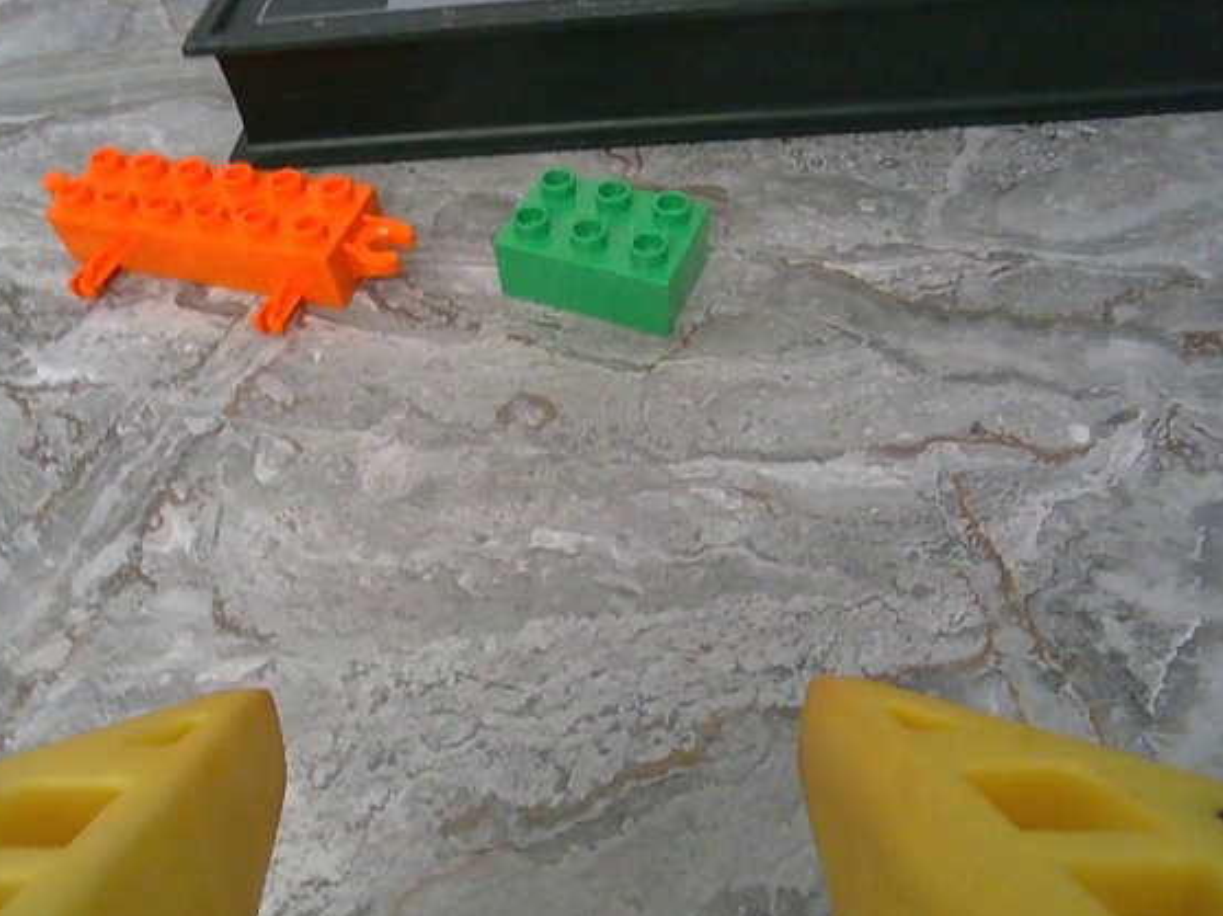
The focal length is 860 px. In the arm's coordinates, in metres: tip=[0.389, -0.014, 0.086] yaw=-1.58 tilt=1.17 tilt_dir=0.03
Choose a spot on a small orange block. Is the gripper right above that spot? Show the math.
Small orange block: pixel (292, 237)
Where the gripper would land: (581, 878)
Offset right in the image ≈ -0.069 m
Offset up in the image ≈ 0.151 m
Image right, in the arm's axes = (cos(yaw), sin(yaw)) = (cos(-1.58), sin(-1.58)) = (-0.009, -1.000)
Image up, in the arm's axes = (-sin(yaw), cos(yaw)) = (1.000, -0.009)
Move = offset right · image right + offset up · image up = -0.069 · (-0.009, -1.000) + 0.151 · (1.000, -0.009) = (0.152, 0.068) m
Target = tip + move = (0.389, -0.014) + (0.152, 0.068) = (0.541, 0.054) m
Length of the move = √(0.152² + 0.068²) = 0.167 m
Lined up (within 0.02 m)? 0.167 ≥ 0.02, so no
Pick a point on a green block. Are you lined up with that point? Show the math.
Green block: pixel (603, 248)
Where the gripper would land: (581, 878)
Offset right in the image ≈ 0.014 m
Offset up in the image ≈ 0.136 m
Image right, in the arm's axes = (cos(yaw), sin(yaw)) = (cos(-1.58), sin(-1.58)) = (-0.009, -1.000)
Image up, in the arm's axes = (-sin(yaw), cos(yaw)) = (1.000, -0.009)
Move = offset right · image right + offset up · image up = 0.014 · (-0.009, -1.000) + 0.136 · (1.000, -0.009) = (0.136, -0.015) m
Target = tip + move = (0.389, -0.014) + (0.136, -0.015) = (0.525, -0.029) m
Length of the move = √(0.136² + (-0.015)²) = 0.137 m
Lined up (within 0.02 m)? 0.137 ≥ 0.02, so no
